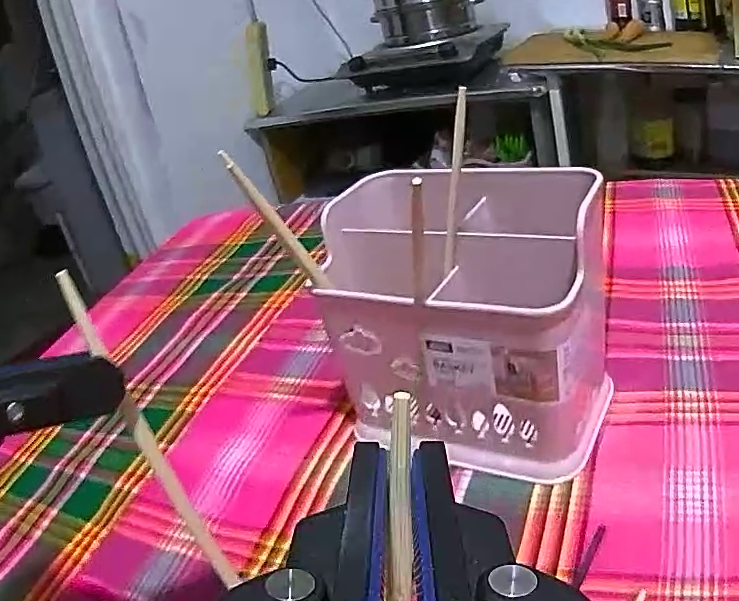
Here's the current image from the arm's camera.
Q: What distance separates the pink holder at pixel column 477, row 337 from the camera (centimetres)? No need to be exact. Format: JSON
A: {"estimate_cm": 28}
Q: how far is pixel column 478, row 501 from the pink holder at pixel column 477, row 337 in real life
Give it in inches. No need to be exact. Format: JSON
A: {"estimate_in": 4}
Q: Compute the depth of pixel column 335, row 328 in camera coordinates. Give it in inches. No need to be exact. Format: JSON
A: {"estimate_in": 13}
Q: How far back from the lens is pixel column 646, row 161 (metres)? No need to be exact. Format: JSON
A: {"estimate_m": 1.40}
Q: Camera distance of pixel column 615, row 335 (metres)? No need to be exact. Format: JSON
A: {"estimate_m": 0.40}
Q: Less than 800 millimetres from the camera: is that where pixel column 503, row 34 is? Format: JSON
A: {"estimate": false}
